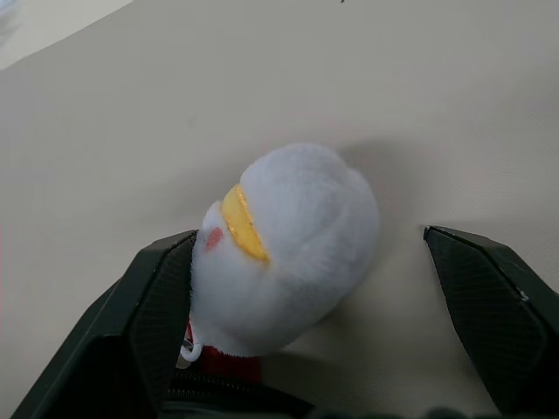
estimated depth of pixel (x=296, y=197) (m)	0.076
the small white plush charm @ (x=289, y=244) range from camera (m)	0.080
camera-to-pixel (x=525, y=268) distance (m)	0.071
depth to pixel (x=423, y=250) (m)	0.098
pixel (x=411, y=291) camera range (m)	0.094
